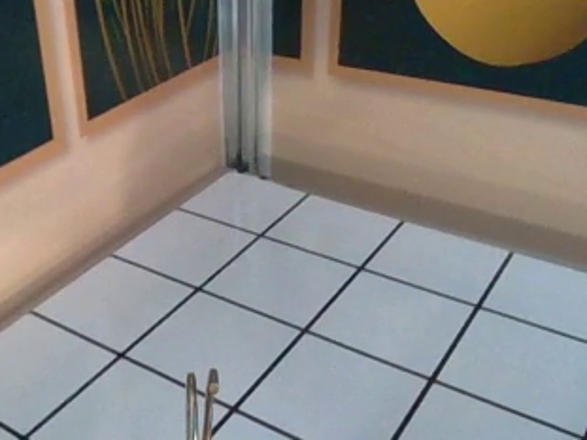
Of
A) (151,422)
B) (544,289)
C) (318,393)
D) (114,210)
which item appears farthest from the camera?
(114,210)

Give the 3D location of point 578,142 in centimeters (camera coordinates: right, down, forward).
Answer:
(25.1, -6.9, 71.0)

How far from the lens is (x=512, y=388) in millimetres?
539

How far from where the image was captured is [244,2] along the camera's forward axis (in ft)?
2.552

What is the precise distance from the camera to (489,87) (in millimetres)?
725

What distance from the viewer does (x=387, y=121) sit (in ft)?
2.587

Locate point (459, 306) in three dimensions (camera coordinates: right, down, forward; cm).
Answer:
(12.9, 6.9, 61.6)

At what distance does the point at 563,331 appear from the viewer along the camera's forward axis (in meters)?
0.596

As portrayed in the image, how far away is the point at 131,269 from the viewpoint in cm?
64.5

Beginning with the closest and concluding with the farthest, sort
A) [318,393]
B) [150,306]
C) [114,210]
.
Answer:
[318,393] < [150,306] < [114,210]

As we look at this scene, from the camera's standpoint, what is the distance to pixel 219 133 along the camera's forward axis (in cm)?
84.6

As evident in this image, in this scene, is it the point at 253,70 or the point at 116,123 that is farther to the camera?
the point at 253,70

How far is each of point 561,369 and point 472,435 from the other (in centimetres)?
10.0

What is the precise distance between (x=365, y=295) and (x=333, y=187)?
252 mm

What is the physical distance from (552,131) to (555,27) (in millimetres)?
94

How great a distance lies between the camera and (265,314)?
598mm

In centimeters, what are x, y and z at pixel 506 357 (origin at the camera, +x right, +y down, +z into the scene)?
(15.2, 10.0, 56.6)

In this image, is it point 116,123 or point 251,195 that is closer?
point 116,123

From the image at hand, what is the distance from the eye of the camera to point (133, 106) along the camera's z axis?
692 millimetres

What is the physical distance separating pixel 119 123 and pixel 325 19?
0.241 m

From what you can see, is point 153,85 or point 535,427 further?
point 153,85

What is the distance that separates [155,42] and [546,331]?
16.54 inches

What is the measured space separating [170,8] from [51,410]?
399 millimetres
